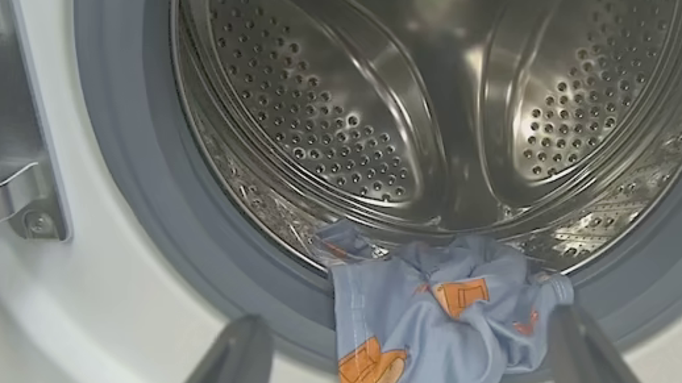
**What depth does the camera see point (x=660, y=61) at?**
61.1 cm

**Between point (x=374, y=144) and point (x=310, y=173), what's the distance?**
7.6 cm

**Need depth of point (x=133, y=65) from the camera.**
30.1 cm

